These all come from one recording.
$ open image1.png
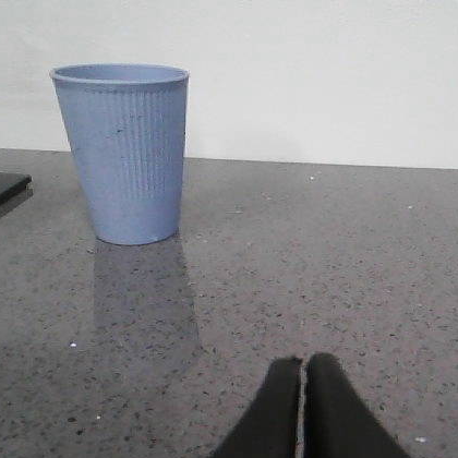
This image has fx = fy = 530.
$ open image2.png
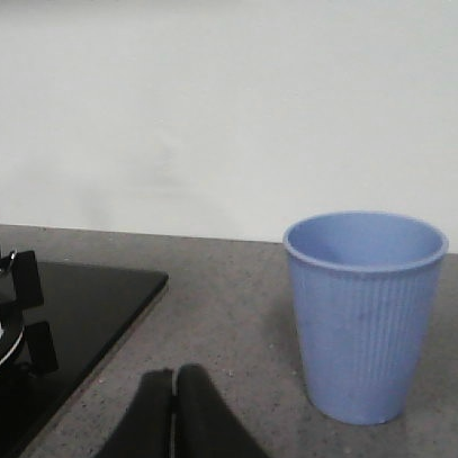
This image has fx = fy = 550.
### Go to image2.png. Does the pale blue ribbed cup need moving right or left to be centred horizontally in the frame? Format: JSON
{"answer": "left"}

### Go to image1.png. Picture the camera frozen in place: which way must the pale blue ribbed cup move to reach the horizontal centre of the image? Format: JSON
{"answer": "right"}

